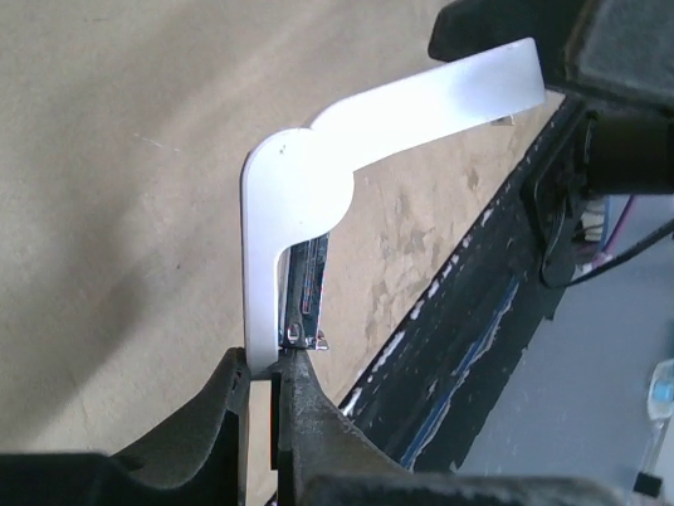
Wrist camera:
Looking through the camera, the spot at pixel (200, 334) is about 7.4in away.
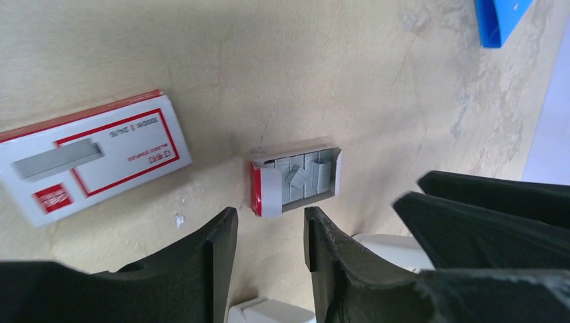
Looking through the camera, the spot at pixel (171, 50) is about 5.7in away.
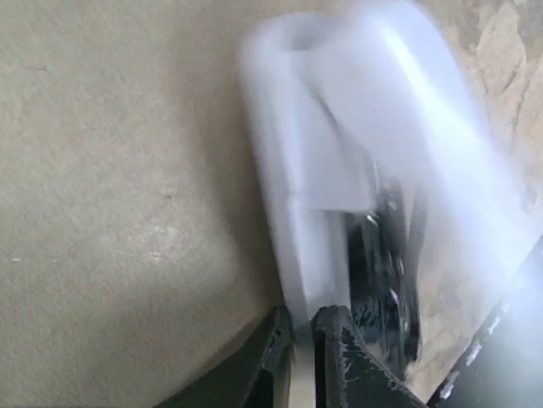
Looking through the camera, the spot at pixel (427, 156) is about 4.4in away.
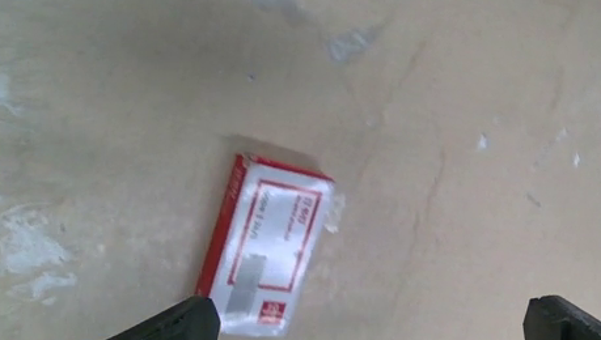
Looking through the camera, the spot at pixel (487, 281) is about 11.5in away.
